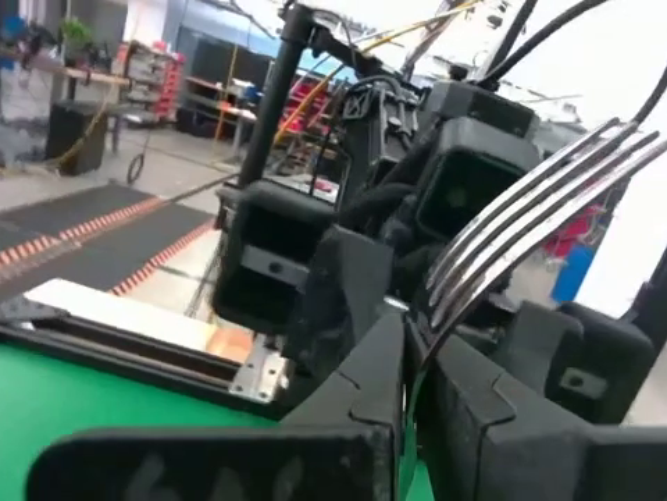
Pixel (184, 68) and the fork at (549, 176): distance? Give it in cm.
~531.2 centimeters

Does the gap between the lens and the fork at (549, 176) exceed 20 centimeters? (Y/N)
N

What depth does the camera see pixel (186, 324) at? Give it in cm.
~66.2 centimeters

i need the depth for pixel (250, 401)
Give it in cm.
~53.3 centimeters

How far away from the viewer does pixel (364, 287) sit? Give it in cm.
~16.8 centimeters

